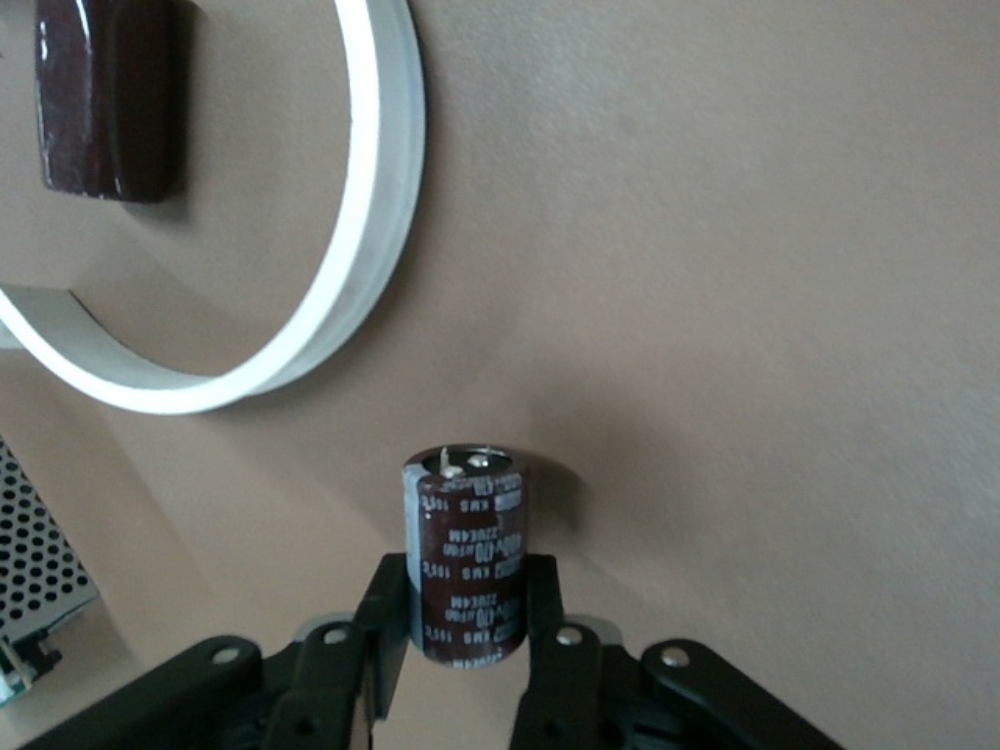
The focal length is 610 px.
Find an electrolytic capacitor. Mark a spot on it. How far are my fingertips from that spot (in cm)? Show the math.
Where the fingertips would meet: pixel (466, 610), depth ≈ 16.4 cm
Electrolytic capacitor: pixel (464, 555), depth ≈ 13.3 cm
Forward = object depth - fingertip depth = 13.3 - 16.4 = -3.1 cm
Right of the fingertips ≈ 0.2 cm
Down from the fingertips ≈ -2.4 cm
Total distance = sqrt(forward^2 + right^2 + down^2) = sqrt((-3.1)^2 + 0.2^2 + (-2.4)^2) = 3.9 cm
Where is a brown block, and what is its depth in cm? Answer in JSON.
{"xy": [107, 92], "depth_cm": 16.3}
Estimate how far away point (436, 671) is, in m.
0.189
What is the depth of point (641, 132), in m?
0.140
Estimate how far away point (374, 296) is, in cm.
16.6
